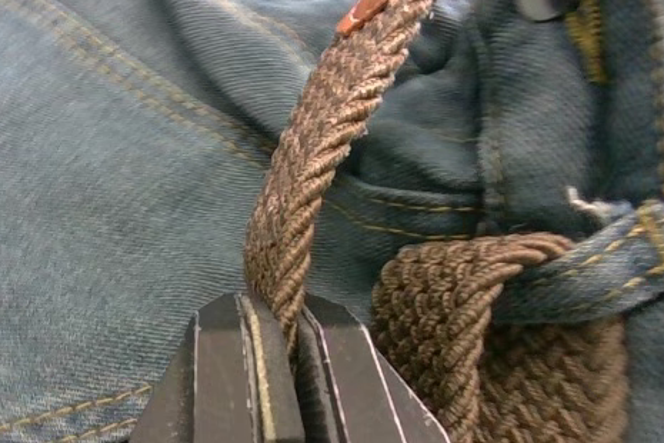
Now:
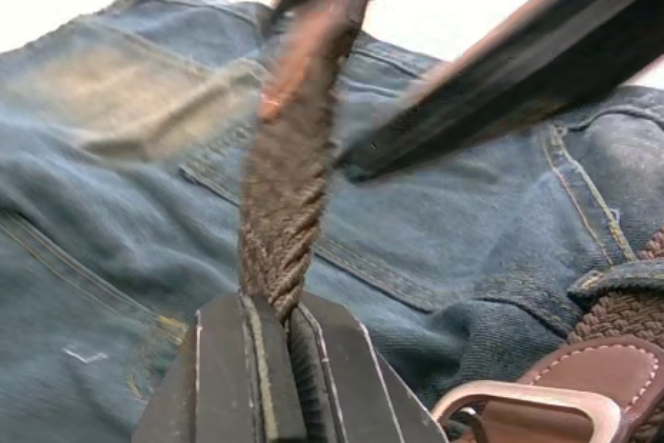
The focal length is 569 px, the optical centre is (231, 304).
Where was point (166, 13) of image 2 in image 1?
out of view
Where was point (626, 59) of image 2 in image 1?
moved
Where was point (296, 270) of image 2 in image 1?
moved
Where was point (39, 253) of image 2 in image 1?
out of view
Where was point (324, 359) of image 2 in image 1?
on the gripper
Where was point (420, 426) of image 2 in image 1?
on the gripper
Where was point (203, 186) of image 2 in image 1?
out of view
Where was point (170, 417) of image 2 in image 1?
on the gripper
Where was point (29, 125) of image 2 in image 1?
out of view
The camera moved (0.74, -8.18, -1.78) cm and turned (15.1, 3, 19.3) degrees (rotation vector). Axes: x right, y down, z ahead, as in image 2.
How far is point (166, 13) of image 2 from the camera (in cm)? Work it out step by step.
In image 1: out of view, so can't triangulate
Depth by eye ≈ 45.6 cm
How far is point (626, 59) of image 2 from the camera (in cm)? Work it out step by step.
In image 1: it moved, so can't triangulate
Depth by eye ≈ 9.7 cm
